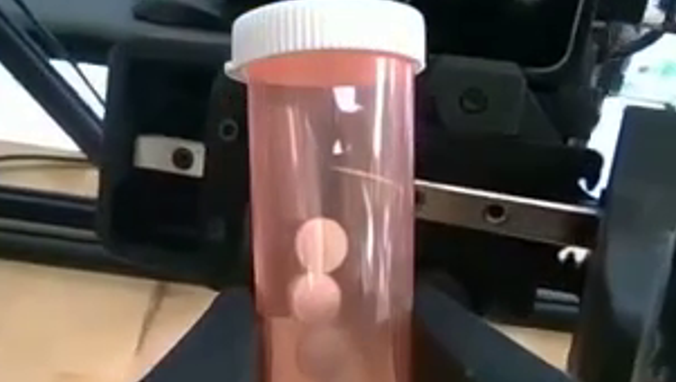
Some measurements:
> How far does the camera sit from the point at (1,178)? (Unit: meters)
Roughly 0.572m from the viewpoint.
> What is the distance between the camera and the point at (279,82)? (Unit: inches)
3.7in or so.
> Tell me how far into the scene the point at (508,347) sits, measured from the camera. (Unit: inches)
Maybe 3.4in.
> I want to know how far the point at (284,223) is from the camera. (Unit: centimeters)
The point at (284,223) sits about 9.5cm away.
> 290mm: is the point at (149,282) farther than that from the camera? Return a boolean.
true
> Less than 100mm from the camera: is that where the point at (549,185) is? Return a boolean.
false
